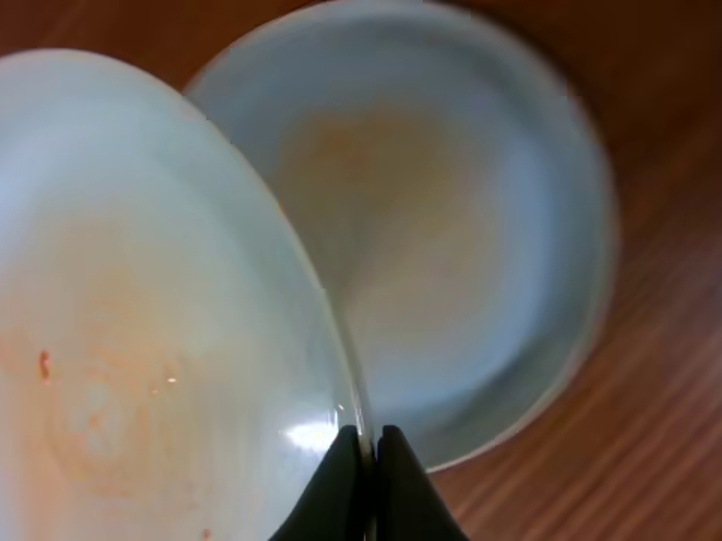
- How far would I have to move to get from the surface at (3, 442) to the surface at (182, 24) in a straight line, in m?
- 0.188m
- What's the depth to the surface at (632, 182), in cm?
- 18.9cm
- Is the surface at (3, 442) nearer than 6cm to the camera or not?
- Nope
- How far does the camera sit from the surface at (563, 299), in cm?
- 19.1cm
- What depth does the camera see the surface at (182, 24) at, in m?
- 0.230m
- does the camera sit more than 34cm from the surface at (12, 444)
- Nope
